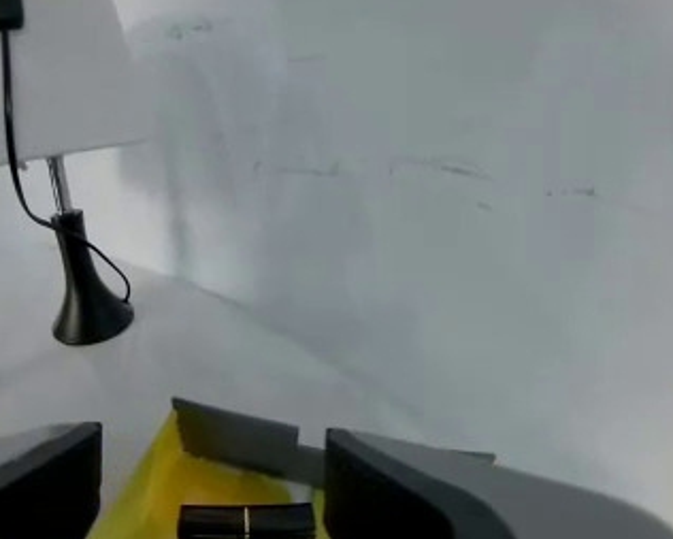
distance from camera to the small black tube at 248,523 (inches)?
roughly 5.6 inches
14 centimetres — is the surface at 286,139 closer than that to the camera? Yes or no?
no
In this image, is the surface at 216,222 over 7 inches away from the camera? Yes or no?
yes
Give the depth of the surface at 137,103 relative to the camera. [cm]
roughly 20.5 centimetres
